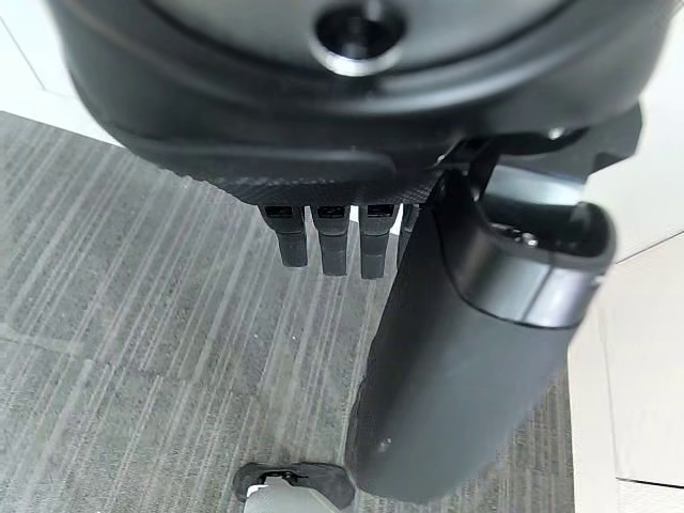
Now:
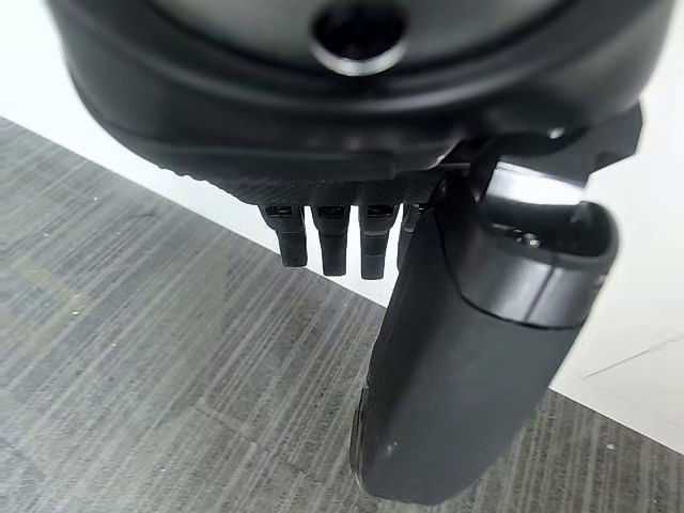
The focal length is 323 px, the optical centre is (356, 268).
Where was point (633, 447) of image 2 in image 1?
hidden
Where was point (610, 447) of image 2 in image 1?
hidden
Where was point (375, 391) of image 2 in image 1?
on the gripper
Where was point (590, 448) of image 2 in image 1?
hidden
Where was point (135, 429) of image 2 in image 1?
out of view
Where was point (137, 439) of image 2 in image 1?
out of view
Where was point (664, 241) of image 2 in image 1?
out of view
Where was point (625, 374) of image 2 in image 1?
hidden
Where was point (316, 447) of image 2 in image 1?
[174, 345]
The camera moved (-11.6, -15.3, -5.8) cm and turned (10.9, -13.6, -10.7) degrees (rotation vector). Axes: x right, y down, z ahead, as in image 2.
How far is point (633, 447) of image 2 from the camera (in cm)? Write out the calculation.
Same point in image 1: hidden, so can't triangulate
Depth by eye ≈ 64.9 cm
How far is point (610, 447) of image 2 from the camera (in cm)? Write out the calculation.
Same point in image 1: hidden, so can't triangulate
Depth by eye ≈ 64.4 cm
